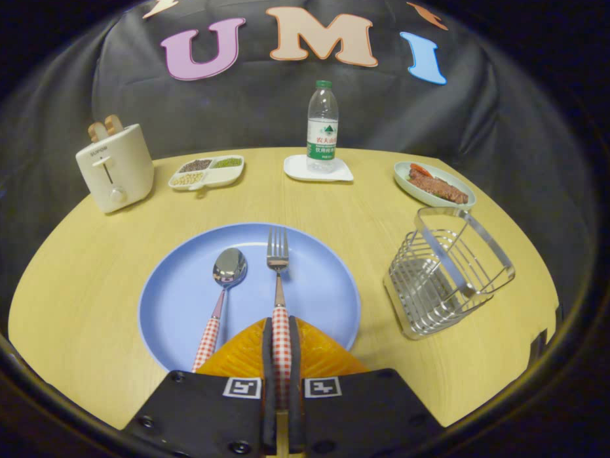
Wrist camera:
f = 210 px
How far is the small white tray located at (296, 170) from where the picture was taken (cm)? Return JSON.
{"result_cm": 44.9}
Depth-wise, how much farther is the cream toaster located at (114, 167) than the spoon located at (226, 282) (cm)? Return JSON.
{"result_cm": 4.5}
Estimate the camera's range to the pale oval dish located at (434, 185). Use cm. Return JSON.
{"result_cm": 36.9}
